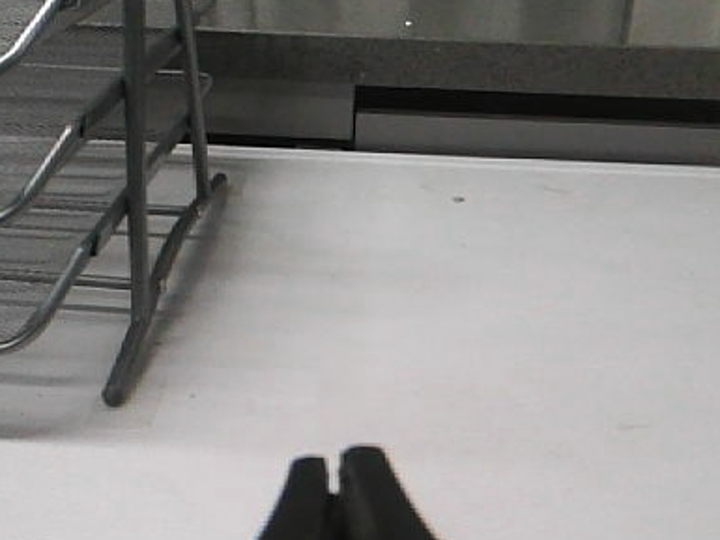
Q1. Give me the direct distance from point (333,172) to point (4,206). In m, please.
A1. approximately 0.358 m

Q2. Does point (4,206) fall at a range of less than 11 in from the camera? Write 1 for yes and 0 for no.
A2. 0

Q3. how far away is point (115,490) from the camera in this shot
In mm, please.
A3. approximately 383 mm

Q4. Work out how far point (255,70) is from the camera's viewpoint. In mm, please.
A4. approximately 719 mm

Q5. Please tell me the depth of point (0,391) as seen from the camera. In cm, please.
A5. approximately 44.1 cm

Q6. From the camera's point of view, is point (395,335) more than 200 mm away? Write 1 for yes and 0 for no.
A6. 1

